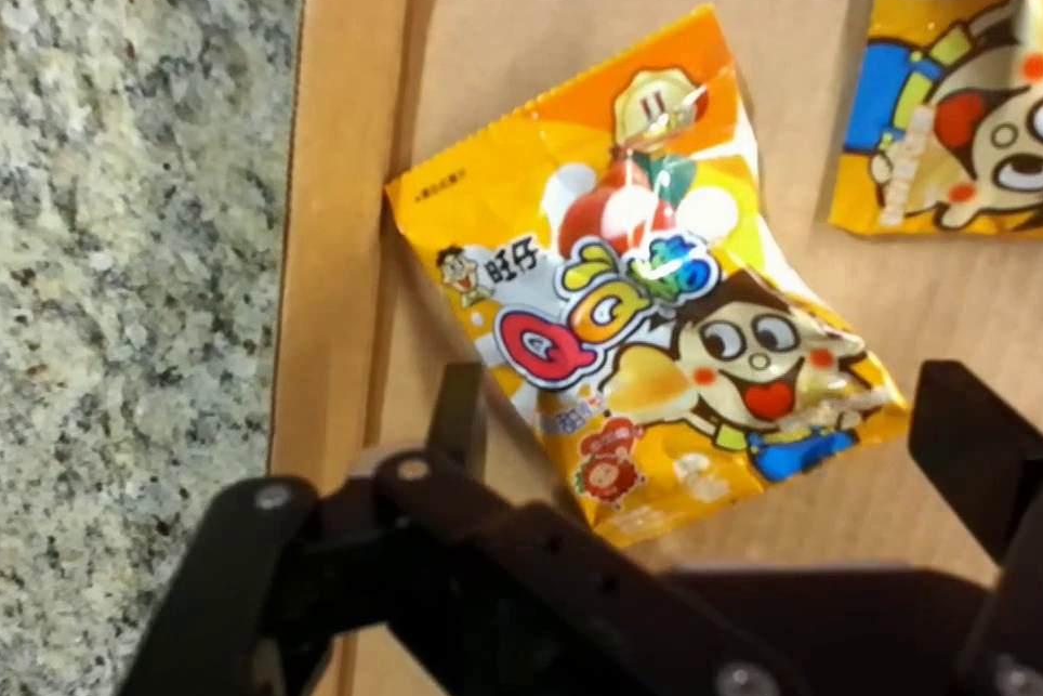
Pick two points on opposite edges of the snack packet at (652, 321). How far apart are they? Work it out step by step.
Actual span ≈ 11.5 cm
Endpoints: (541, 96), (741, 499)
Span in the image = √((741 - 541)² + (499 - 96)²) = 450 px
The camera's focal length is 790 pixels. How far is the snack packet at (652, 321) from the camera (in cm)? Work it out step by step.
Depth = focal length · actual span / span in the image = 790 · 11.5 / 450 = 20.2 cm
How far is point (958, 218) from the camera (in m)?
0.179
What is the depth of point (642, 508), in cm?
21.5
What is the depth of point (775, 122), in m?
0.183
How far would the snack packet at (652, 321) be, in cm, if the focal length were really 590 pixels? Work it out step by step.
Depth = focal length · actual span / span in the image = 590 · 11.5 / 450 = 15.1 cm
